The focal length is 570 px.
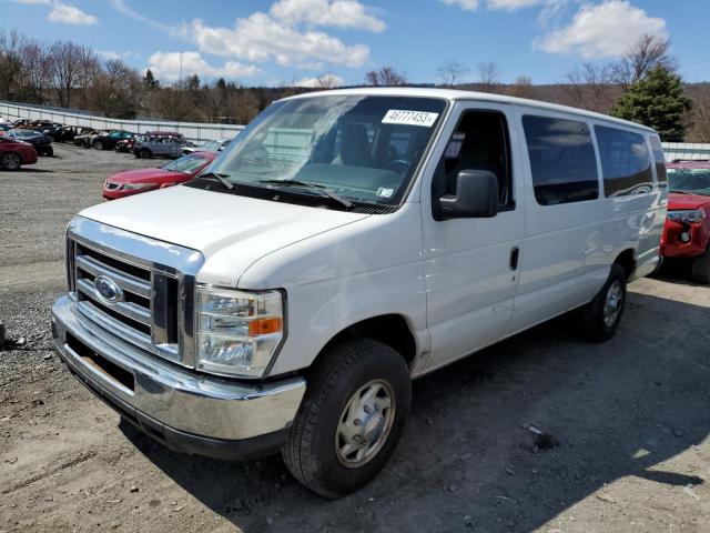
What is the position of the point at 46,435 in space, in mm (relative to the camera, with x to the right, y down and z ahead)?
(-1897, 1039, 3471)

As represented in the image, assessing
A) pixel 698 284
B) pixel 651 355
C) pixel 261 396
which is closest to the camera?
pixel 261 396

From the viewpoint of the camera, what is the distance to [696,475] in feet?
11.4

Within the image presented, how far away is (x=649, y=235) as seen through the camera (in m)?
6.11

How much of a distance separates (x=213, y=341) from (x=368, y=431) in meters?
1.06

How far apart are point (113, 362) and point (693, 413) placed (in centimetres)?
415

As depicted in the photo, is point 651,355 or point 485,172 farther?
point 651,355

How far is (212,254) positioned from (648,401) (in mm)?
3764

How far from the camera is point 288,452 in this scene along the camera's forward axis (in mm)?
2770

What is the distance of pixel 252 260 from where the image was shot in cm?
244

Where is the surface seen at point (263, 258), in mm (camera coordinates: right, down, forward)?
(-398, -36, 2461)

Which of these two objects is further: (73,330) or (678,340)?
(678,340)

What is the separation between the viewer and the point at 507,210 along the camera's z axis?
3.77m

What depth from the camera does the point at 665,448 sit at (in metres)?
3.80

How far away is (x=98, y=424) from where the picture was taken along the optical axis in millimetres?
3639

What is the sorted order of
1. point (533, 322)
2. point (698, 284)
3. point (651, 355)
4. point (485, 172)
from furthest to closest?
point (698, 284), point (651, 355), point (533, 322), point (485, 172)

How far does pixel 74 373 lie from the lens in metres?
3.14

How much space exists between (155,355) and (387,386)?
121 cm

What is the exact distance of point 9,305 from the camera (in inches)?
223

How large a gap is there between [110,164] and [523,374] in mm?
30159

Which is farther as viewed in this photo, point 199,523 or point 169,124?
point 169,124

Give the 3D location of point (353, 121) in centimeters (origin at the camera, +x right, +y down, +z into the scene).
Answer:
(-1, -91, 357)

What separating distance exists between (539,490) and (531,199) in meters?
1.92
